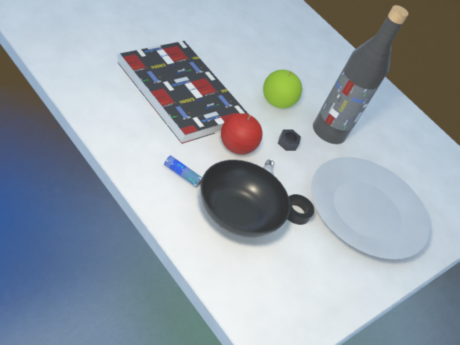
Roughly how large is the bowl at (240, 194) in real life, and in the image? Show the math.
Real size ≈ 15.4 cm
Endpoints: (211, 165), (276, 230)
Size in the image = √((276 − 211)² + (230 − 165)²) = 92 px
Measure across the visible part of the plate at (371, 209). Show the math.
Real size ≈ 23.8 cm
Endpoints: (317, 168), (422, 247)
Size in the image = √((422 − 317)² + (247 − 168)²) = 131 px
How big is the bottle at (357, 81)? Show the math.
Real size ≈ 30.3 cm
Endpoints: (322, 138), (403, 8)
Size in the image = √((403 − 322)² + (138 − 8)²) = 153 px
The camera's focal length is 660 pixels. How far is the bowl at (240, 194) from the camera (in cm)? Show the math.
Depth = focal length × real size ÷ size in the image = 660 × 15.4 ÷ 92 = 110.5 cm
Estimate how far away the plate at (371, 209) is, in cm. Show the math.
Depth = focal length × real size ÷ size in the image = 660 × 23.8 ÷ 131 = 119.9 cm
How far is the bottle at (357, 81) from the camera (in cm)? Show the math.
Depth = focal length × real size ÷ size in the image = 660 × 30.3 ÷ 153 = 130.7 cm
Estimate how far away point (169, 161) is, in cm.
113.9
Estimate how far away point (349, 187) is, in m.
1.26
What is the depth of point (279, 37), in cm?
154.0
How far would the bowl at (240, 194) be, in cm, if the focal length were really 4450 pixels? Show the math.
Depth = focal length × real size ÷ size in the image = 4450 × 15.4 ÷ 92 = 744.9 cm
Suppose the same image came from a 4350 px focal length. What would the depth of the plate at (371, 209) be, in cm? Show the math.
Depth = focal length × real size ÷ size in the image = 4350 × 23.8 ÷ 131 = 790.3 cm
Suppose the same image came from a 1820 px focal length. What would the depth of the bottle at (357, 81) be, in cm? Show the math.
Depth = focal length × real size ÷ size in the image = 1820 × 30.3 ÷ 153 = 360.4 cm
